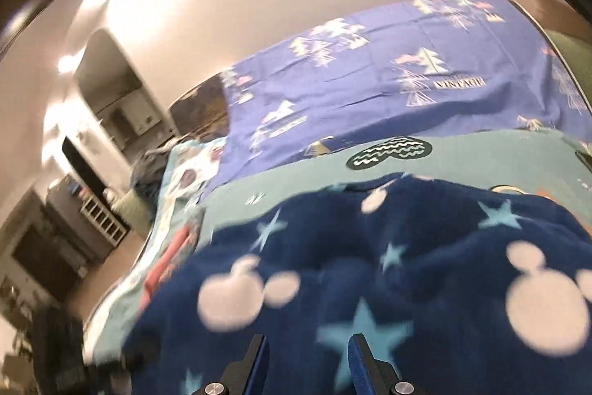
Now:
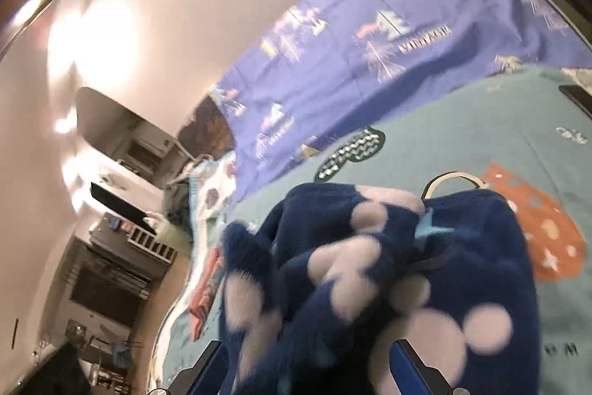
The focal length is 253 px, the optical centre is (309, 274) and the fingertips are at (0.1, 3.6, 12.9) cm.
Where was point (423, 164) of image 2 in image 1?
[474, 174]
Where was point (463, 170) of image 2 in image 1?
[516, 186]
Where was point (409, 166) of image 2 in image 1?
[462, 172]
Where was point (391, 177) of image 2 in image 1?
[450, 176]
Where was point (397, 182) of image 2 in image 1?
[460, 181]
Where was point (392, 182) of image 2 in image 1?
[455, 179]
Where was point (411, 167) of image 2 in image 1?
[464, 174]
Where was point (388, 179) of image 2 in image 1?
[449, 177]
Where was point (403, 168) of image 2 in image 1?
[458, 173]
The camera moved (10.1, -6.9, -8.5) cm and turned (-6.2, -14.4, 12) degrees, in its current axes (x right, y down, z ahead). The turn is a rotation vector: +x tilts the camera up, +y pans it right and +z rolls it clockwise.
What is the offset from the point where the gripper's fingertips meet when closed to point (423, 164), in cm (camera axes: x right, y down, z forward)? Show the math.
In image 1: (474, 174)
Lens distortion: too large to triangulate
Estimated depth ~ 26.6 cm
Right of the camera ~ 13.9 cm
Down from the camera ~ -13.6 cm
Offset = (right, down, depth) - fingertips = (13.9, -13.6, 26.6) - (0.1, 3.6, 12.9) = (13.8, -17.2, 13.7) cm
Would closing now pinch that exact spot? no
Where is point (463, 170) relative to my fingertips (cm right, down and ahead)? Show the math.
In image 1: (516, 186)
Lens distortion: too large to triangulate
Estimated depth ~ 22.2 cm
Right of the camera ~ 16.9 cm
Down from the camera ~ -11.4 cm
Offset = (right, down, depth) - fingertips = (16.9, -11.4, 22.2) - (0.1, 3.6, 12.9) = (16.8, -15.0, 9.3) cm
Would closing now pinch that exact spot? no
